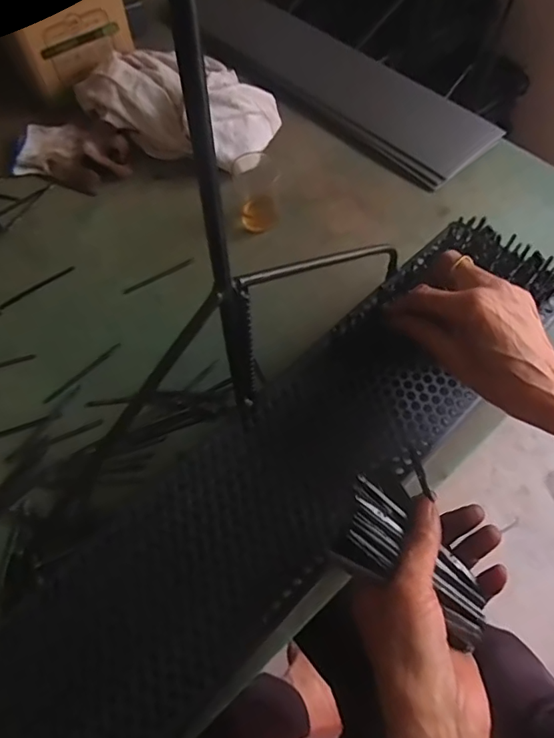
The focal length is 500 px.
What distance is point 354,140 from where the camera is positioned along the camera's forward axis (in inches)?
28.58

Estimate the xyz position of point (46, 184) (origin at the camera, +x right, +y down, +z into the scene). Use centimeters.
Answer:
(-31.3, -25.0, 68.4)

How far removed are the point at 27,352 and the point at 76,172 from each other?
282 millimetres

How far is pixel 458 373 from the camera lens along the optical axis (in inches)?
14.17

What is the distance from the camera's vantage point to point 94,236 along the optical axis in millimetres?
650

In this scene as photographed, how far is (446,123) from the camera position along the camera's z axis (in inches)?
30.07

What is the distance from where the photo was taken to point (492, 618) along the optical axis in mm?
985

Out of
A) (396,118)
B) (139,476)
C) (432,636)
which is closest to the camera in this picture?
(432,636)

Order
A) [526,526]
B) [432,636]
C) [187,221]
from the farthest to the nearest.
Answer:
1. [526,526]
2. [187,221]
3. [432,636]

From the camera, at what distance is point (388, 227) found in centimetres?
65.1

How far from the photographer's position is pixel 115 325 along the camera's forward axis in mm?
583

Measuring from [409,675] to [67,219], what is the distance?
63.5 cm

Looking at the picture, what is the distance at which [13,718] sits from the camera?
375mm

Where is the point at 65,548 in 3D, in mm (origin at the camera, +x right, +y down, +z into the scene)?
(-192, 163, 458)

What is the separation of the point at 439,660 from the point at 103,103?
0.737 metres

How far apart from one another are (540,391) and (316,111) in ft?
1.943

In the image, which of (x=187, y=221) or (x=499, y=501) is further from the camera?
(x=499, y=501)

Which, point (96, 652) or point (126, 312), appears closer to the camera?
point (96, 652)

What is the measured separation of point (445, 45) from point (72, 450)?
3.676ft

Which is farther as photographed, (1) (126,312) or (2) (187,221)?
(2) (187,221)

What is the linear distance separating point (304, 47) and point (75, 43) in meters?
0.347

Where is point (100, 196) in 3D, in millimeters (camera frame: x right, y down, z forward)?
(-237, -232, 677)

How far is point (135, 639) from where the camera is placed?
44.0 cm
